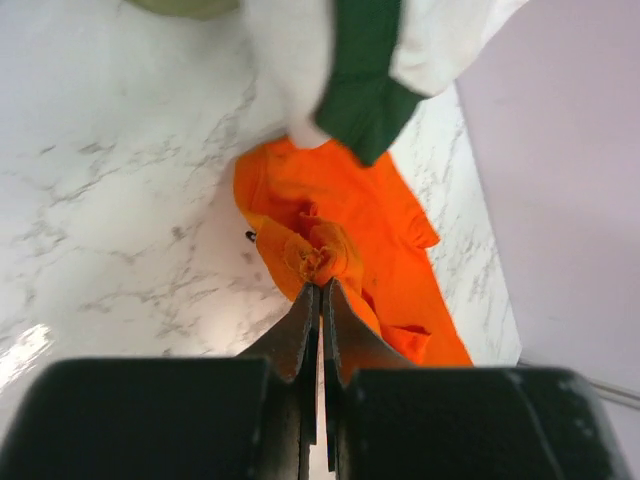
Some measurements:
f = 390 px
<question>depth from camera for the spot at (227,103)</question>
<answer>28.3cm or so.</answer>
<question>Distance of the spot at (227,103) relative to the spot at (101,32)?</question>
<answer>Around 8.7cm, point to point.</answer>
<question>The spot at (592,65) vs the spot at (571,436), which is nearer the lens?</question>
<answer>It looks like the spot at (571,436) is nearer.</answer>
